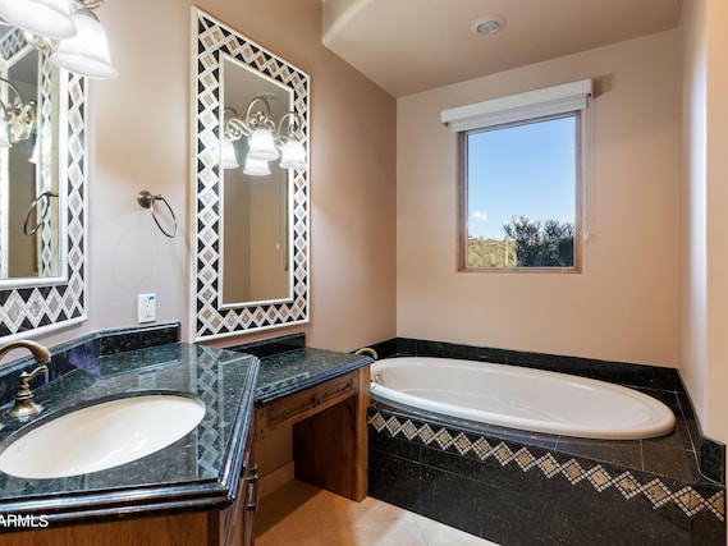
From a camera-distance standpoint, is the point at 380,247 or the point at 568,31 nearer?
the point at 568,31

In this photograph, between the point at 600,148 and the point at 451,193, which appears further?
the point at 451,193

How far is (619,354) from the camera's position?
8.03 feet

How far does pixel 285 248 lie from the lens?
2.24 meters

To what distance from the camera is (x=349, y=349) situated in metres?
2.74

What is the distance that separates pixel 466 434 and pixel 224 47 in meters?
2.10

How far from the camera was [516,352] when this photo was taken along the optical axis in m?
2.77

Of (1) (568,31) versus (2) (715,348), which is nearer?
(2) (715,348)

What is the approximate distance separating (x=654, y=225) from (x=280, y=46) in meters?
2.36

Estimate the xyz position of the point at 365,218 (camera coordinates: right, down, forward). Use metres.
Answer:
(0.01, -0.39, 2.88)

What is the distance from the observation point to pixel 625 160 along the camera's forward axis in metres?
2.41

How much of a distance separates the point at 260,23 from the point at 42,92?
1209 mm

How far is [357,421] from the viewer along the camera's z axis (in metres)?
2.02

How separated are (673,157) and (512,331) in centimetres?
139

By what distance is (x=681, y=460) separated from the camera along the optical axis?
151 cm

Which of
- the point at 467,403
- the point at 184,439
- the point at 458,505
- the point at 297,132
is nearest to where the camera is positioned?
the point at 184,439

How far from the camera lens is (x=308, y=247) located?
2.38 meters

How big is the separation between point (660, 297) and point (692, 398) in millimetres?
730

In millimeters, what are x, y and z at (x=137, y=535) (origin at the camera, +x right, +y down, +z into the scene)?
(-363, 421, 645)

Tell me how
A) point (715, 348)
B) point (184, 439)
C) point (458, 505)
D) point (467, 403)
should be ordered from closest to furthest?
point (184, 439), point (715, 348), point (458, 505), point (467, 403)

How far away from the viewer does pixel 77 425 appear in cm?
97

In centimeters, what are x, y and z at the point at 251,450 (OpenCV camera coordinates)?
(-33, 52, 117)

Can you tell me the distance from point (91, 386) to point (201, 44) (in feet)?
4.89
